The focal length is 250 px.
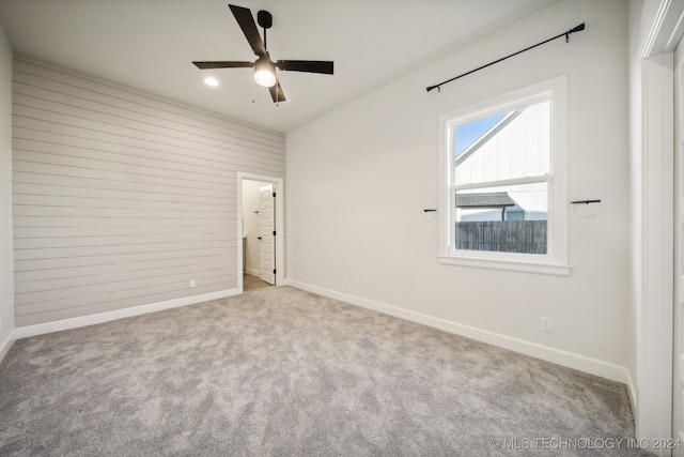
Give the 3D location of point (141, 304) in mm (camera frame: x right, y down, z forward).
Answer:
(-2730, 1034, 3410)

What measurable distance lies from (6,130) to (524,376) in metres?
5.32

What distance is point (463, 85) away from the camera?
2.65 metres

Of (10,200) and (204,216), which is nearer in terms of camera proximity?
(10,200)

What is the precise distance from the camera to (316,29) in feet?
7.85

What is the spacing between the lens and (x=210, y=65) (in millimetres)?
2240

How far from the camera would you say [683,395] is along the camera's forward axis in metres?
1.19

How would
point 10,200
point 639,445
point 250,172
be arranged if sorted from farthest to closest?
point 250,172 > point 10,200 > point 639,445

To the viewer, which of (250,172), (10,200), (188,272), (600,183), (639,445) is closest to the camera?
(639,445)

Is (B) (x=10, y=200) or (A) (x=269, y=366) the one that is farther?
(B) (x=10, y=200)

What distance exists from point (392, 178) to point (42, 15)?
12.2 feet

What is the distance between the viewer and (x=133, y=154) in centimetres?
336

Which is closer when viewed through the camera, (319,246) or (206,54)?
(206,54)

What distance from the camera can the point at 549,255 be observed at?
2.19 metres

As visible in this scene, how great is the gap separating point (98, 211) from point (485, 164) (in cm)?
459

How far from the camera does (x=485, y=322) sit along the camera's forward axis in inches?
99.3

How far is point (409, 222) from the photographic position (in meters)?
3.10

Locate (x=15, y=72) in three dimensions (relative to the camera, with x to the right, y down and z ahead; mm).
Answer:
(-3516, -1680, 2695)

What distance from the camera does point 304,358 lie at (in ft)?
7.43

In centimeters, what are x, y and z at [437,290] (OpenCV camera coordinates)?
(109, 71, 286)

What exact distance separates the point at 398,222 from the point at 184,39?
119 inches

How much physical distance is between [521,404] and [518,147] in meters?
2.15

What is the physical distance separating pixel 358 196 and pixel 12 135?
155 inches
